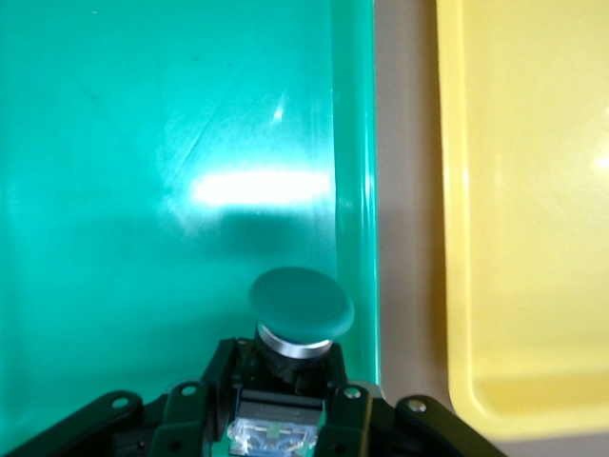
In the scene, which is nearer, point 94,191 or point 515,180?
point 94,191

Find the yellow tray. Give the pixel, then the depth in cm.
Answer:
(533,189), 24.7 cm

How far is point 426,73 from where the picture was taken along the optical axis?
236 millimetres

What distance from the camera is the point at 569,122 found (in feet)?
0.808

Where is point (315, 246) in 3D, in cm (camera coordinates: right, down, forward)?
(0.5, 1.0, 23.7)

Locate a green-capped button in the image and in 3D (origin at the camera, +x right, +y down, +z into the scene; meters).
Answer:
(300, 309), at (-0.002, 0.028, 0.131)

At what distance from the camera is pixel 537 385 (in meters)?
0.251

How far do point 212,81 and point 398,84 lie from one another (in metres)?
0.117

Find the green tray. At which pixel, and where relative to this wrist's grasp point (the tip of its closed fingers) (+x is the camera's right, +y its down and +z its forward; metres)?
[143, 143], offset (-0.090, -0.113, 0.062)

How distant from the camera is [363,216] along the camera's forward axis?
221mm

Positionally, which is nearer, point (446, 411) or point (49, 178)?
point (446, 411)

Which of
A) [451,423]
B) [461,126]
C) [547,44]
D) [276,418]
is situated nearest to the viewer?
[451,423]

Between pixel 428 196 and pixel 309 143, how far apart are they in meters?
0.085

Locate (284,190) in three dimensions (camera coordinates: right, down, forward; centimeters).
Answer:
(-1.4, -2.5, 23.4)

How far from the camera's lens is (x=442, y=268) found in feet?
0.802

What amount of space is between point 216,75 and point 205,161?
2.09 inches

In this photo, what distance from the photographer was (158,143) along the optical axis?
22.6cm

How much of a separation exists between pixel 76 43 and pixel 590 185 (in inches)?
13.56

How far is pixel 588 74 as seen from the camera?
0.245 m

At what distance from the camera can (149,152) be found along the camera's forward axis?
0.742 feet
